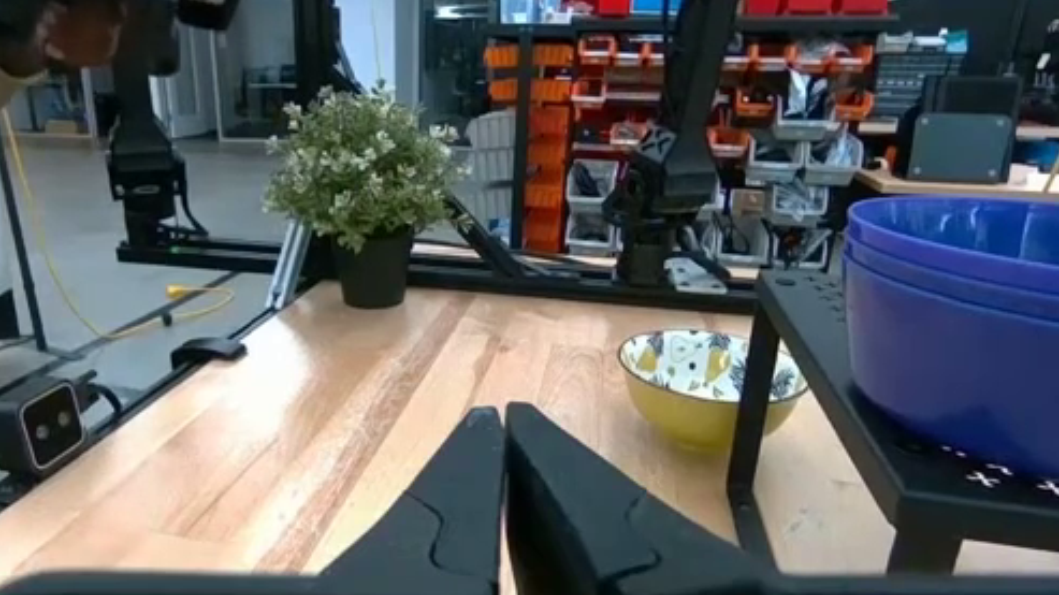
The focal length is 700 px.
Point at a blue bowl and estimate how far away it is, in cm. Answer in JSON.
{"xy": [989, 376], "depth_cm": 17.3}
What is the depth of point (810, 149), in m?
2.38
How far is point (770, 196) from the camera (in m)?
2.43
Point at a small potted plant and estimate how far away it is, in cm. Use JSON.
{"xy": [368, 172], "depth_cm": 60.6}
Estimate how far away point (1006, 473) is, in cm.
18.1
